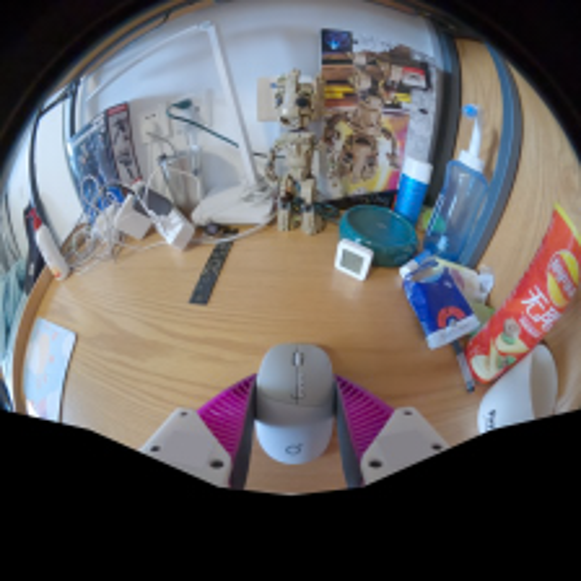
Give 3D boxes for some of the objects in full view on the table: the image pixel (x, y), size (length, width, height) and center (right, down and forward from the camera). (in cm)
- blue snack packet: [442, 312]; [10.7, 7.5, 3.0]; [17.6, 1.6, 23.4] cm

